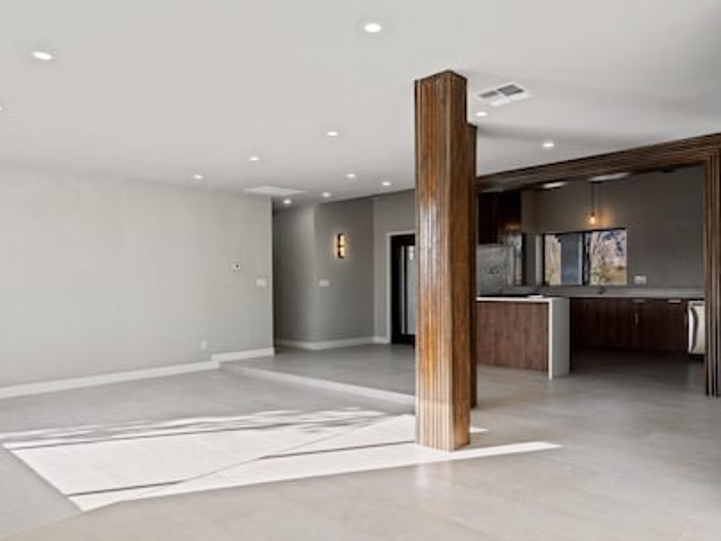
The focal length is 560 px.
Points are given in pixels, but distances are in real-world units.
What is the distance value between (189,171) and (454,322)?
470 cm

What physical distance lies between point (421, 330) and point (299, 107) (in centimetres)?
221

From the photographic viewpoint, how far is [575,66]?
13.2ft

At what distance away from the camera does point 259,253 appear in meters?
9.26

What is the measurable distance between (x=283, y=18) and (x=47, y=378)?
18.7ft

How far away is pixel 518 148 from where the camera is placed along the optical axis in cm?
649

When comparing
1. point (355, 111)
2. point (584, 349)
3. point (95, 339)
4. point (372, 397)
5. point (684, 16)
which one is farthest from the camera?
point (584, 349)

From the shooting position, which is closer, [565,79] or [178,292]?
[565,79]

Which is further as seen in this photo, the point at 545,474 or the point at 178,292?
the point at 178,292

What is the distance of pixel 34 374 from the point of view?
671cm

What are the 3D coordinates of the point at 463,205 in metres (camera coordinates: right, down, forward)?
(0.76, -0.48, 4.17)

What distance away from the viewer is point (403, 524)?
2.81 m

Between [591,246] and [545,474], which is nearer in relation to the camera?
[545,474]

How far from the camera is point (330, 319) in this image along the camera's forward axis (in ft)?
33.7

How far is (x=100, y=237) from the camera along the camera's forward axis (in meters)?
7.38

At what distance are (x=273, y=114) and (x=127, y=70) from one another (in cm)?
138

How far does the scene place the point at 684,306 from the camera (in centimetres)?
885

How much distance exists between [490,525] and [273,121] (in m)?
3.92

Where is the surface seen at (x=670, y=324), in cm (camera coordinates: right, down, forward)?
(501, 89, 903)

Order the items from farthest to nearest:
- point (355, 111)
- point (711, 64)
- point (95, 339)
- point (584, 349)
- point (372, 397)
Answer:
1. point (584, 349)
2. point (95, 339)
3. point (372, 397)
4. point (355, 111)
5. point (711, 64)

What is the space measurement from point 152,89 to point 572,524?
4.10m

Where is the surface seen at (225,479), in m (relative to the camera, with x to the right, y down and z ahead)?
(-0.87, 1.35, 3.52)

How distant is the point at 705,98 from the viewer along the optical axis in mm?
4722
